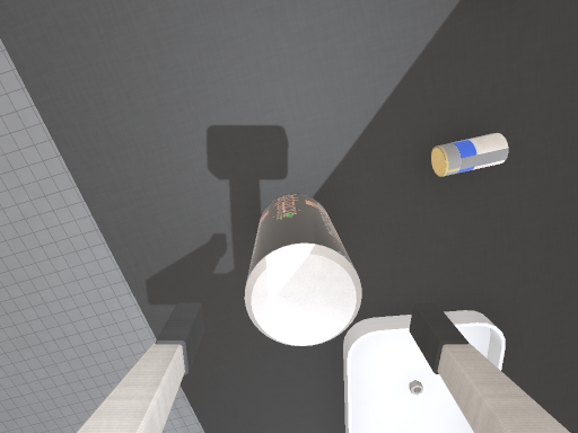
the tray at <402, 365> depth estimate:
13.0 inches
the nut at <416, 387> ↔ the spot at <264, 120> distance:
12.7 inches
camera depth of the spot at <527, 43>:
9.4 inches
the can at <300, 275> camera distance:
6.3 inches
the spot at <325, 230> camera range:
7.5 inches
